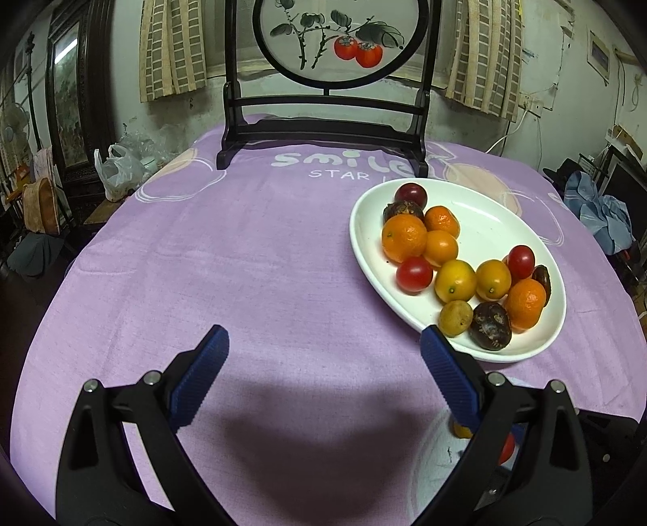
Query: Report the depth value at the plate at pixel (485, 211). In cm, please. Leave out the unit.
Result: 28.9
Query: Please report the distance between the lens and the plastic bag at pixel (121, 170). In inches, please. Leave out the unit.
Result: 27.9
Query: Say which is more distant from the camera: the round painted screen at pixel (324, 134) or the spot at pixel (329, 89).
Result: round painted screen at pixel (324, 134)
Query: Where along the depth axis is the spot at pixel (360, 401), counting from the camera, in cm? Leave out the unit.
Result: 14.6
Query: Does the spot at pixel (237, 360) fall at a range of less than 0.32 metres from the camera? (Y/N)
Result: Y
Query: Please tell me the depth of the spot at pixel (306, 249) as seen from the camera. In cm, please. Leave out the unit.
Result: 24.3
